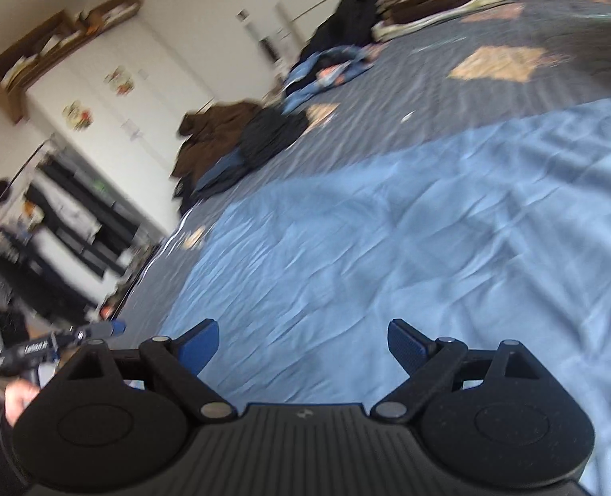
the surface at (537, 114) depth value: 0.27 m
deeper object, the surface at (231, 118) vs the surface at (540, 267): the surface at (231, 118)
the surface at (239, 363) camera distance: 0.31 m
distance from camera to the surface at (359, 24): 0.92 m
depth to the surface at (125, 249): 1.91 m
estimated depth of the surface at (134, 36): 1.68 m
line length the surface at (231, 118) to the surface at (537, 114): 1.10 m
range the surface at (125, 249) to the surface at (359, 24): 2.03 m
